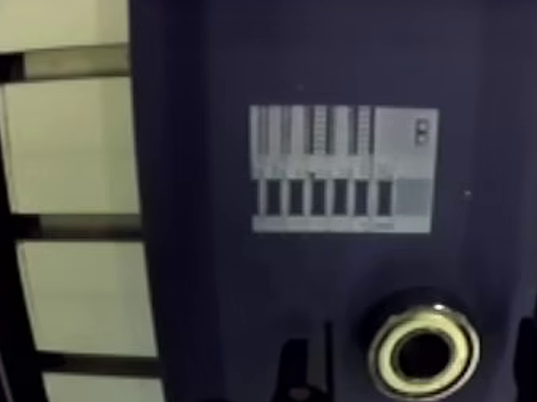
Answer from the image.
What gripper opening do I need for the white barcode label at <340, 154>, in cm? Roughly 3.5cm
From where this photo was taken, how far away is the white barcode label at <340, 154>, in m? Roughly 0.160m
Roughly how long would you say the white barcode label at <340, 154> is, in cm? Roughly 4.9cm
